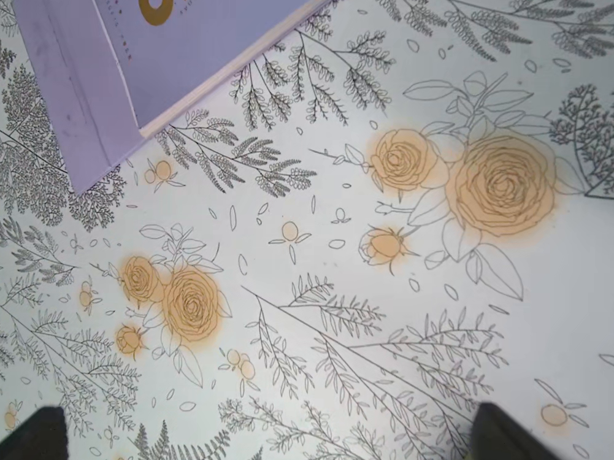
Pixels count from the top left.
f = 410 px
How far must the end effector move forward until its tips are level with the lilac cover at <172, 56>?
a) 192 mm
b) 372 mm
a
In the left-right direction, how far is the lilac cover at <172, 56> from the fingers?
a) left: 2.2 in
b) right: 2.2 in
a
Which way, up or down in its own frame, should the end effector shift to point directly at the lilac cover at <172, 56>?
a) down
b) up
b
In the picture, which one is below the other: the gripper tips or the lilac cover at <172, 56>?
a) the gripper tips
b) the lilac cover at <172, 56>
a
